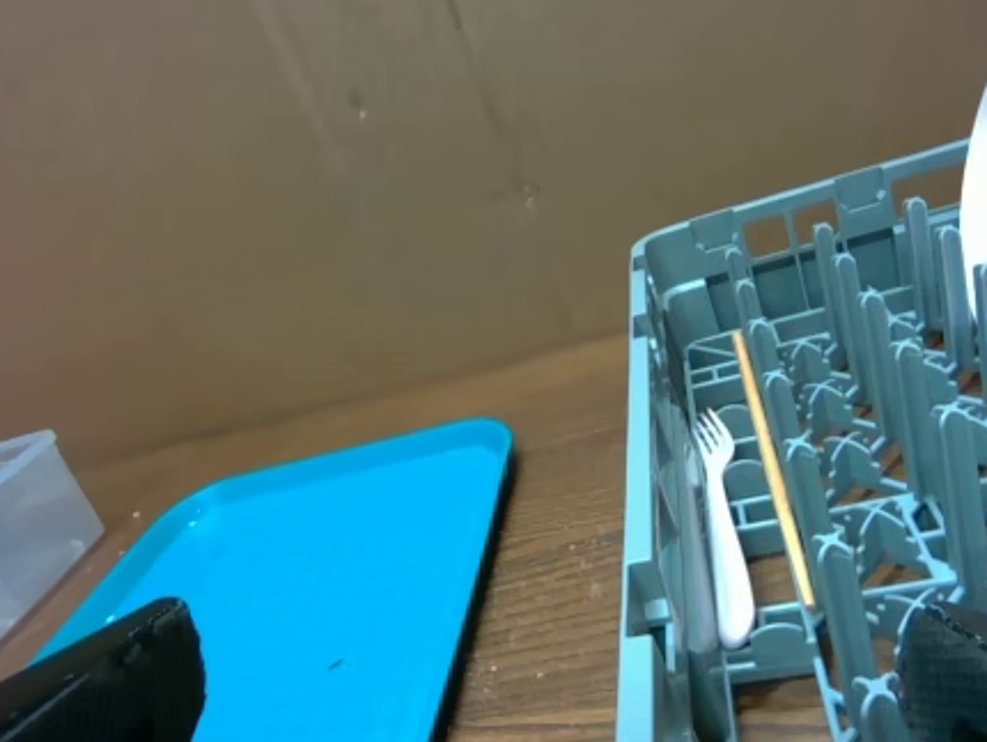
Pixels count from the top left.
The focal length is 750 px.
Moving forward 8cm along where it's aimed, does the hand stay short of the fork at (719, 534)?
yes
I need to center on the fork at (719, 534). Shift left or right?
right
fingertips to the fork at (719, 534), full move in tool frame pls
7.0cm to the right; 12.5cm down; 18.8cm forward
